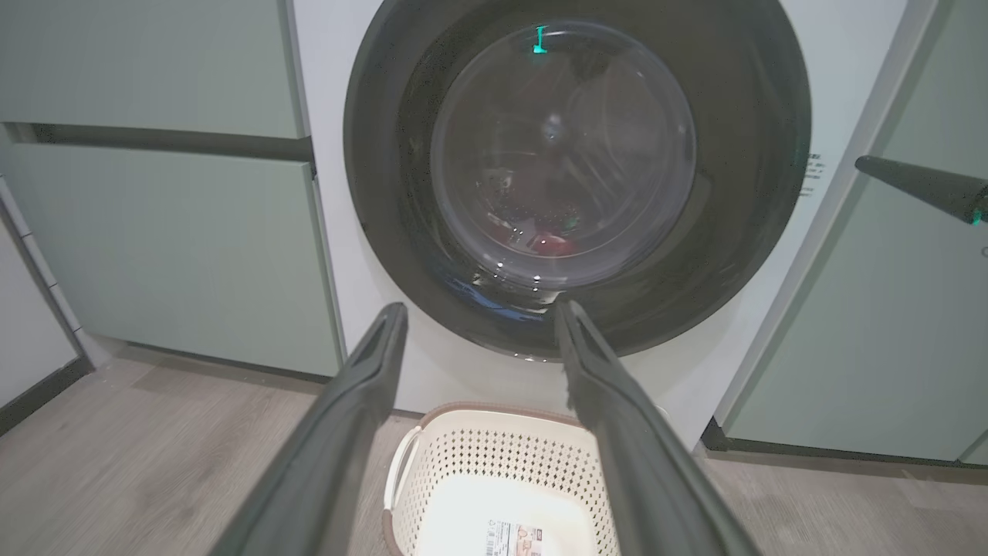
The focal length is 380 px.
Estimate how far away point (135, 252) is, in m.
0.603
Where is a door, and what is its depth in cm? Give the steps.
Position in the image: (756, 154)
Edges: (347, 180), (802, 180)
Apparent span = 802 - 347 = 455 px
Actual span ≈ 47.2 cm
Distance = focal length · actual span / apparent span = 380 · 47.2 / 455 = 39.4 cm
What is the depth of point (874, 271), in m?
0.438
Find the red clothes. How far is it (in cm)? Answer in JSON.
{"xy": [550, 245], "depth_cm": 50.2}
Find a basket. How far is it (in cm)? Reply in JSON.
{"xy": [495, 456], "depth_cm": 58.6}
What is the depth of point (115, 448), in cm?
62.9
